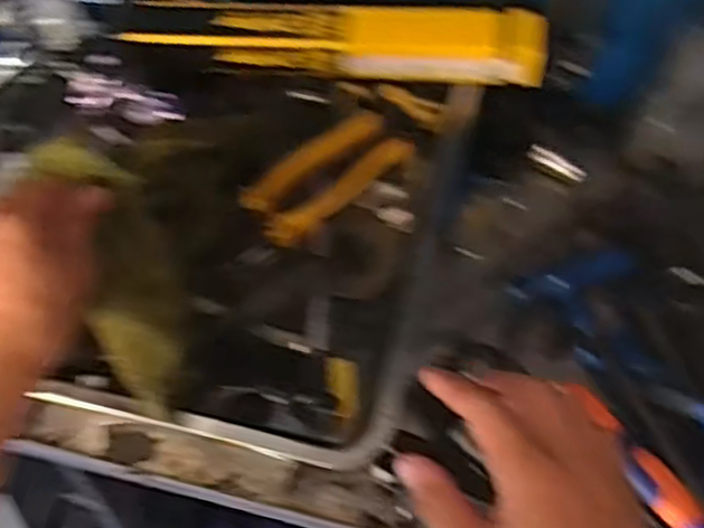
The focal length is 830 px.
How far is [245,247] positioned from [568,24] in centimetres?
32.3

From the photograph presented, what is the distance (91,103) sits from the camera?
665 millimetres

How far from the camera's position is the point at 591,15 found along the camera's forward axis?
2.196ft

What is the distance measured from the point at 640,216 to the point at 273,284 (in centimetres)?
32.9

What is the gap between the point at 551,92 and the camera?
0.749m

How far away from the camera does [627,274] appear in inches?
27.58

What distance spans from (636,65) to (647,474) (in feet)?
1.138

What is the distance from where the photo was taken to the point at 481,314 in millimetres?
691

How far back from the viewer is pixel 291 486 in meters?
0.629

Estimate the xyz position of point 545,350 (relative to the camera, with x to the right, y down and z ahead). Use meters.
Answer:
(0.155, 0.069, 0.670)

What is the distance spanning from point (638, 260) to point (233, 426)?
1.211ft

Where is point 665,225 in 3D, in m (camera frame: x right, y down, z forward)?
(0.263, -0.033, 0.702)

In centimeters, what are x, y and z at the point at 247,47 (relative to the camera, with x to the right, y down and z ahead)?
(-8.6, -17.8, 68.2)

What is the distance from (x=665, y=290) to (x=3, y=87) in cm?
59.7

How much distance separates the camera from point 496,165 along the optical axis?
766 millimetres

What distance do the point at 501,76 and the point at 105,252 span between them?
35.2 cm

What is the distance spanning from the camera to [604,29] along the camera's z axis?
2.232 feet

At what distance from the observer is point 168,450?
2.125ft
